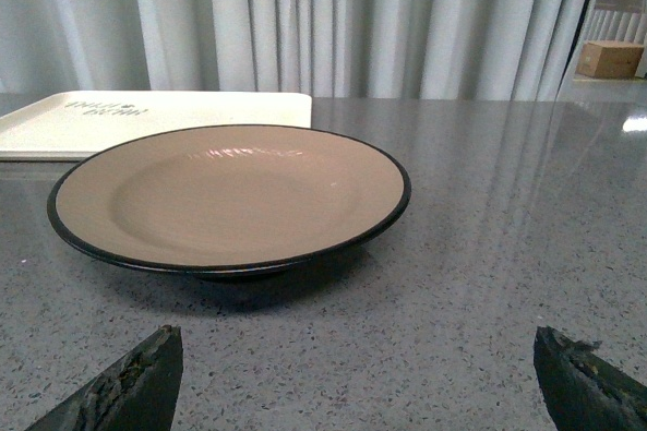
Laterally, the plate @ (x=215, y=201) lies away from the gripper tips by 3.1 in left.
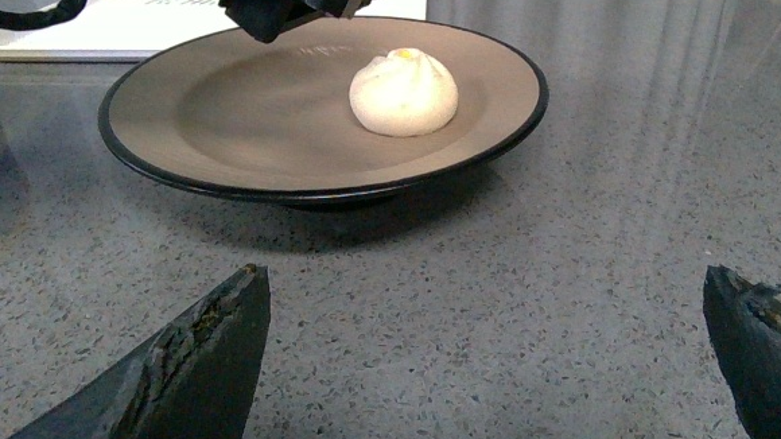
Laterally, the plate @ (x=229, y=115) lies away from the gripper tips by 4.7 in left.
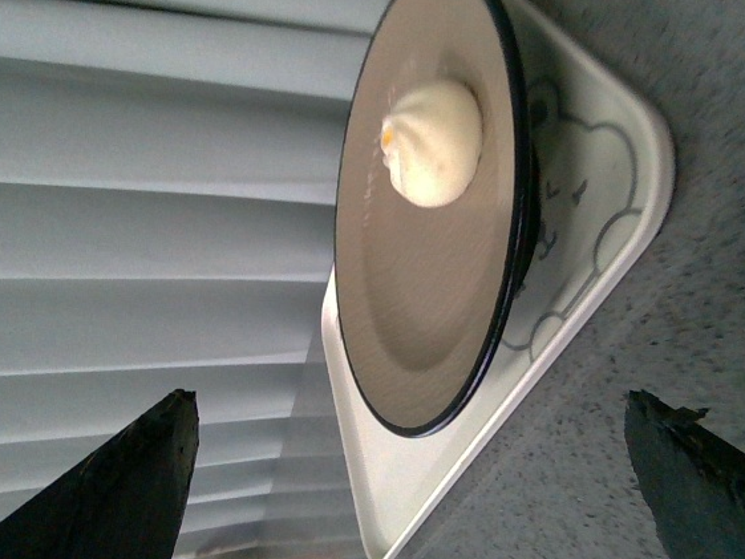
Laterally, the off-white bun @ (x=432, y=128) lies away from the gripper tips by 1.0 in right.
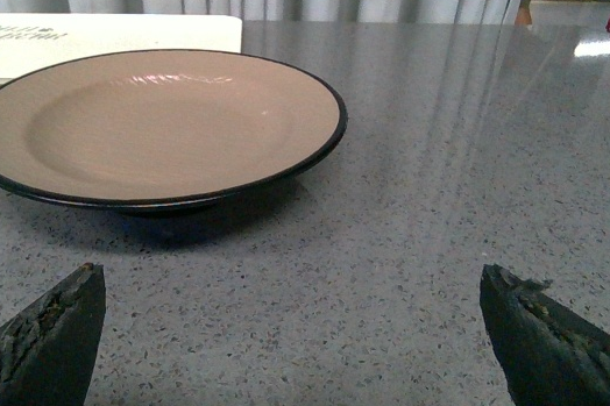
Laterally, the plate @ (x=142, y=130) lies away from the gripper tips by 3.1 in left.
